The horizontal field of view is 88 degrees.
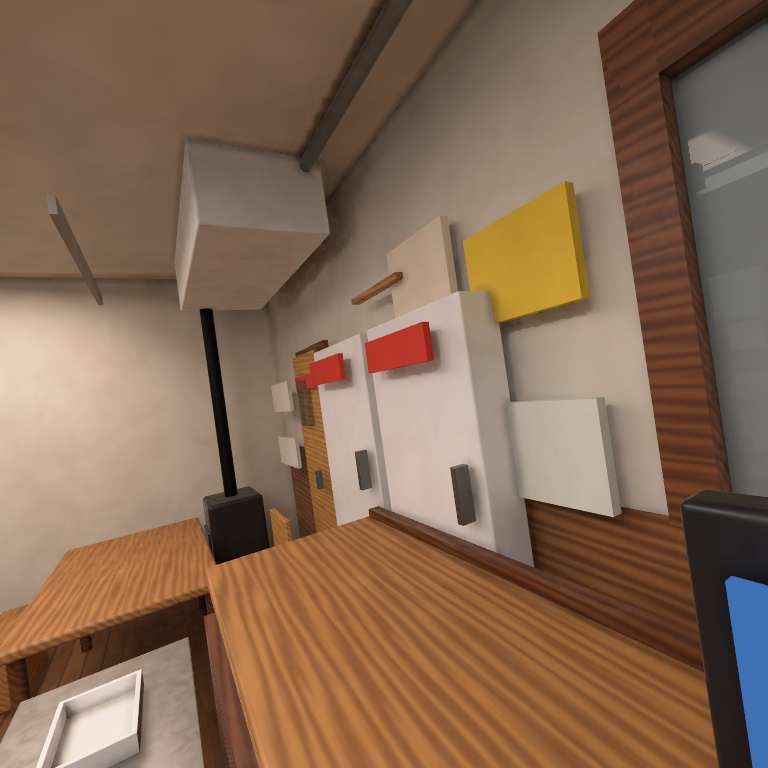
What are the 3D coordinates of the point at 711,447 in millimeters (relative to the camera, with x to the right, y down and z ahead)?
(769, 149, 932)

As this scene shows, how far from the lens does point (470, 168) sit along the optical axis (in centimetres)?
156.3

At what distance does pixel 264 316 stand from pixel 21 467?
2425 millimetres

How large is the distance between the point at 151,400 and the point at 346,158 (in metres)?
2.830

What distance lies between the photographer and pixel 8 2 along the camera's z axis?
1230mm

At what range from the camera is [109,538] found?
3.482 metres

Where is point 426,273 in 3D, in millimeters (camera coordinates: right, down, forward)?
(186, -483, 1735)

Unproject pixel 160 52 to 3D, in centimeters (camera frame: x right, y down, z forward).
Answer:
(-82.8, -122.7, 146.9)

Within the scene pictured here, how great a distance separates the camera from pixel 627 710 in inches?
28.49

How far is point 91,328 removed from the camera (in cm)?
353.6

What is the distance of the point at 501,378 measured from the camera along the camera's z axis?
56.08 inches

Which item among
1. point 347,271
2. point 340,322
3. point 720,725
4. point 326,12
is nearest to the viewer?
point 720,725

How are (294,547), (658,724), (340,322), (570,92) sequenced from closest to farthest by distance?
(658,724)
(570,92)
(294,547)
(340,322)

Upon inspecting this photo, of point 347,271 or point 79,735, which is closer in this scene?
point 79,735

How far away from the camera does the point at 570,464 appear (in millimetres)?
1228

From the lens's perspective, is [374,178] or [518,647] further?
[374,178]

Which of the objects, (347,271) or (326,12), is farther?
(347,271)

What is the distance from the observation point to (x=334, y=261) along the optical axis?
274.9 cm

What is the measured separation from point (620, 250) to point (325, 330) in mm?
2219

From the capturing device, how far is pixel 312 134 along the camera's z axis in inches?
80.52

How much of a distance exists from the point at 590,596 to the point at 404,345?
0.976 meters

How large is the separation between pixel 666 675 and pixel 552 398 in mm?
780

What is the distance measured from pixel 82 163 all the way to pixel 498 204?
2.085 m
